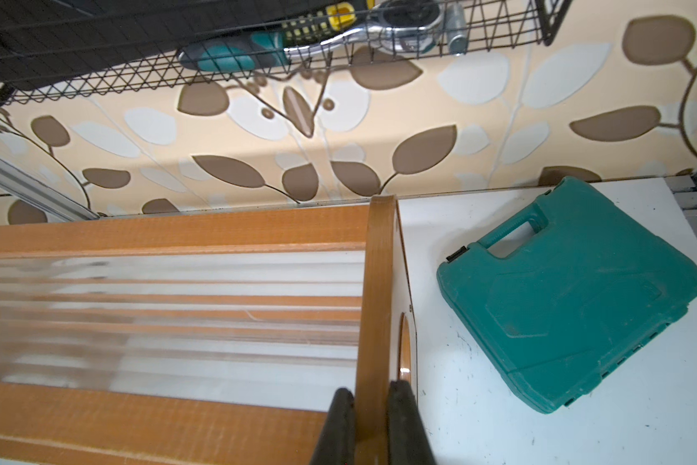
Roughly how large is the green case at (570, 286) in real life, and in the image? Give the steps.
Actual size ~ 23.9 cm
Edges: (483, 350), (647, 230)
Size in pixels = sqrt((647 - 483)**2 + (350 - 230)**2) = 203 px
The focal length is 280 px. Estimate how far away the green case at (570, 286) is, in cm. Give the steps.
Distance from the camera = focal length * actual size / size in pixels = 280 * 23.9 / 203 = 33.0 cm
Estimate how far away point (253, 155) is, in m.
0.430
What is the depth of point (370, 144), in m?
0.401
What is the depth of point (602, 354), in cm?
29.1
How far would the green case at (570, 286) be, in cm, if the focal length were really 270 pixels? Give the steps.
Distance from the camera = focal length * actual size / size in pixels = 270 * 23.9 / 203 = 31.8 cm
